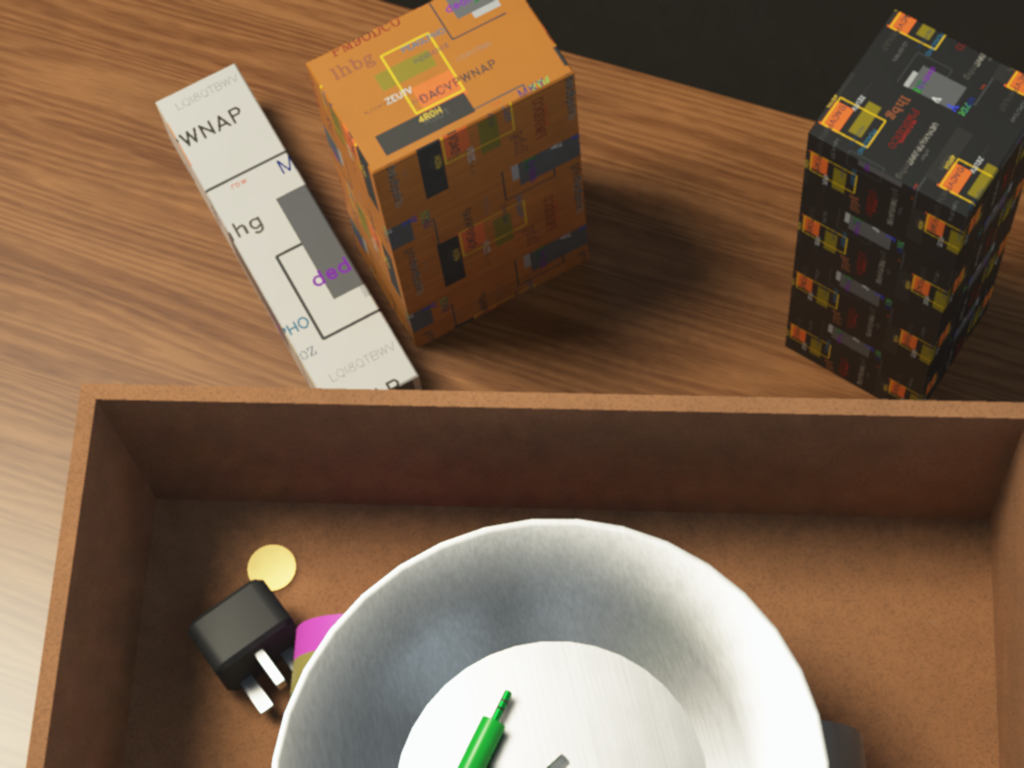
Looking through the camera, the plug located at (485,737) is about 0.872 m away.
Between the box located at (456,157) and pixel (570,298), the object deeper in the scene is pixel (570,298).
The camera depth at pixel (333,374) is 1.001 m.
The estimated distance from the plug located at (485,737) to the coin located at (273,566) is 0.171 m.
From where the picture was taken, the coin located at (273,566) is about 0.999 m away.
Between the box located at (456,157) and pixel (411,678), the distance is 0.218 m.
The camera's distance to pixel (239,310) comes out to 1.060 m.
From the look of it, pixel (411,678) is 0.892 m from the camera.
